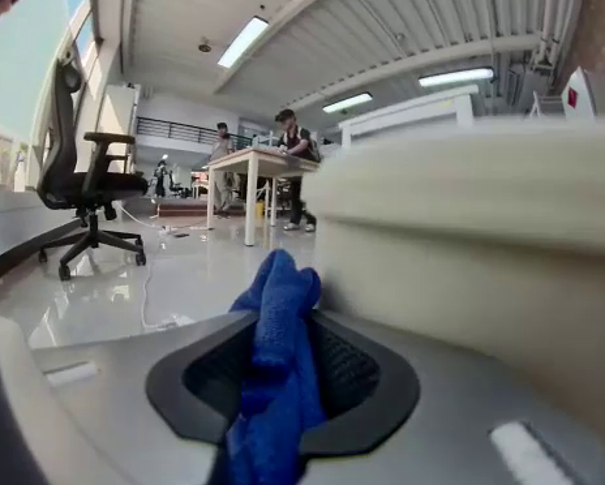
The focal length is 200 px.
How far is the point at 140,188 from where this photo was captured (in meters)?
0.760

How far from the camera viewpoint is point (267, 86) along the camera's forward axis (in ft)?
10.792

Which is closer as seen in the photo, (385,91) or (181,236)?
(181,236)

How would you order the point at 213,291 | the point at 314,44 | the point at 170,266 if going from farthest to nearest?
the point at 314,44, the point at 170,266, the point at 213,291

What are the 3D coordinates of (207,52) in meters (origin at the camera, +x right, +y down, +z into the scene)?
(-1.513, -3.055, 2.111)

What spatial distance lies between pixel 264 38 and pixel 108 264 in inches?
122.26

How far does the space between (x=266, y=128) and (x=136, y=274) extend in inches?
211.15

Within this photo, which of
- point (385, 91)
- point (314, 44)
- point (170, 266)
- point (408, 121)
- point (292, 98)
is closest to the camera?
point (408, 121)

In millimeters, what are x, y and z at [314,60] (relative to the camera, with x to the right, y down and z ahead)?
(264, -2998, 2471)

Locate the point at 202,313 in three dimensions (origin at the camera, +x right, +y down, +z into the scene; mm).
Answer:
(-307, 231, 568)

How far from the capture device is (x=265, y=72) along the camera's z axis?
2.788 metres

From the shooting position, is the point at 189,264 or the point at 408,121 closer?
the point at 408,121

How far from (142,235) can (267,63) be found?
334.7 cm

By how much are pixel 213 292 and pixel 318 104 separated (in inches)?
179.57

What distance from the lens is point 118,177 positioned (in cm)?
64.9

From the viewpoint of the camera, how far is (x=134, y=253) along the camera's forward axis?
961mm

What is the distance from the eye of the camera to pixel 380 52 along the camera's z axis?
6.999 feet

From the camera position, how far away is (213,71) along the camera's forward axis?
2.620 m

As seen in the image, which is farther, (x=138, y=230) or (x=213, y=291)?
(x=138, y=230)

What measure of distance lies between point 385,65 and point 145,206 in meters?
4.794

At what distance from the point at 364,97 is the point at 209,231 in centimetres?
350.7

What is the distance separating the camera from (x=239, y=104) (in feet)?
13.274

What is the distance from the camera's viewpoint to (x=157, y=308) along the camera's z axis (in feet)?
1.766
